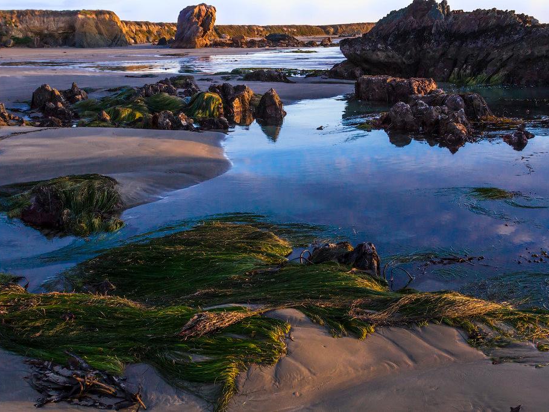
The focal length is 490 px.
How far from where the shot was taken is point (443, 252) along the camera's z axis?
464 centimetres

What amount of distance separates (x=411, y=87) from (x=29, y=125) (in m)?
10.3

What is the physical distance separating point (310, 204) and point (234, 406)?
12.5 ft

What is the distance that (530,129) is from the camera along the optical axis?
10.7 metres

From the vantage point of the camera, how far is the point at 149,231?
17.1 ft

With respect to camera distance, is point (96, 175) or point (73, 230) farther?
point (96, 175)

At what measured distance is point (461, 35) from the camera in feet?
66.9

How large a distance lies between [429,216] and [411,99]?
25.1 ft

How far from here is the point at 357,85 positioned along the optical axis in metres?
15.9

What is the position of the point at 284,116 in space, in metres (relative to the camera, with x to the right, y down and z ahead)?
(0.27, -2.36, 12.76)

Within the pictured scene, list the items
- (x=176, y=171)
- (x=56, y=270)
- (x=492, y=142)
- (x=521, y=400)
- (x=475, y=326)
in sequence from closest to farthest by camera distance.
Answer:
(x=521, y=400) < (x=475, y=326) < (x=56, y=270) < (x=176, y=171) < (x=492, y=142)

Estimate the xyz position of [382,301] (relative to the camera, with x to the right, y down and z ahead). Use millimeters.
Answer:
(737, 651, 3291)

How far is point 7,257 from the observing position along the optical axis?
462 cm

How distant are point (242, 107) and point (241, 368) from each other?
36.9 feet

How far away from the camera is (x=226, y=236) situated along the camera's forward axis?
4753mm

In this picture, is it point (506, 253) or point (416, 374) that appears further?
point (506, 253)

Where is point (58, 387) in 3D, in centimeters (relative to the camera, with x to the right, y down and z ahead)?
(-104, 87, 236)

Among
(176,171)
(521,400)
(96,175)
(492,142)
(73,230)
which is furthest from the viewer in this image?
(492,142)

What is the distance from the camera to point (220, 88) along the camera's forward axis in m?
13.9

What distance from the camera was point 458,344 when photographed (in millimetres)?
2935

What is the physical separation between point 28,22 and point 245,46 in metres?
24.7

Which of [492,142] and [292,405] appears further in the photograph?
[492,142]

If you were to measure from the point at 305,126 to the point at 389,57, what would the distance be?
444 inches
